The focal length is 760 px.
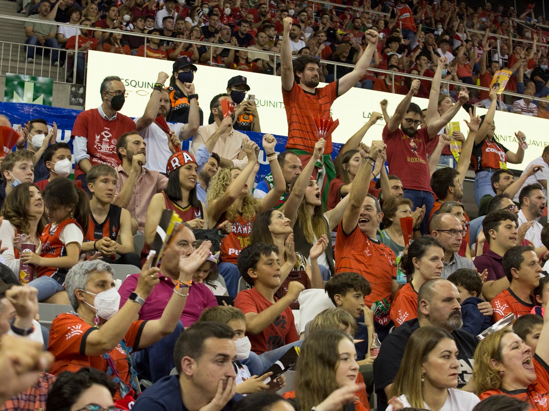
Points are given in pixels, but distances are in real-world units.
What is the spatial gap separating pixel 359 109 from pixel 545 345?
7.98 meters

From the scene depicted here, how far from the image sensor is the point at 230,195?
6116 millimetres

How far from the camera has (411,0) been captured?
56.6ft

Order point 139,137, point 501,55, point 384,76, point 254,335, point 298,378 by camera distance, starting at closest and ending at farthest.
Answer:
point 298,378 → point 254,335 → point 139,137 → point 384,76 → point 501,55

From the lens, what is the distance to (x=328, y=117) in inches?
312

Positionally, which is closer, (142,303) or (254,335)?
(142,303)

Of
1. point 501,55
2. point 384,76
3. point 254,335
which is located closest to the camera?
point 254,335

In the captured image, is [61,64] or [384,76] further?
[384,76]

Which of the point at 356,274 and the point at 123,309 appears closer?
the point at 123,309

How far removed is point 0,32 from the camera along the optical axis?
37.8ft

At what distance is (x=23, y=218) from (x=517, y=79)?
1289cm

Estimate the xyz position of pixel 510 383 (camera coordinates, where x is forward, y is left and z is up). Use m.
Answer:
(4.14, -1.29, -0.97)

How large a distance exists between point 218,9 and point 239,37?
0.60m

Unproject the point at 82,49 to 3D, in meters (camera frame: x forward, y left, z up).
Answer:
(10.75, 2.72, 2.21)

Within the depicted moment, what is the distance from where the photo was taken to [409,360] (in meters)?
3.95

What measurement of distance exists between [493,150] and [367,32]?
2.64 m

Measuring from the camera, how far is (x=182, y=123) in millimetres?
8718

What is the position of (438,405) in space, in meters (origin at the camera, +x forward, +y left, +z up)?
(3.87, -0.84, -1.02)

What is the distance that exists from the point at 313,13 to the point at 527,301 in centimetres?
1034

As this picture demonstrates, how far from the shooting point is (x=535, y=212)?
25.8 ft

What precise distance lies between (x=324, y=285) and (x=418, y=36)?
10.8 m

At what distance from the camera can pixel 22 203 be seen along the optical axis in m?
5.26

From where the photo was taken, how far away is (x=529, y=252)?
564cm
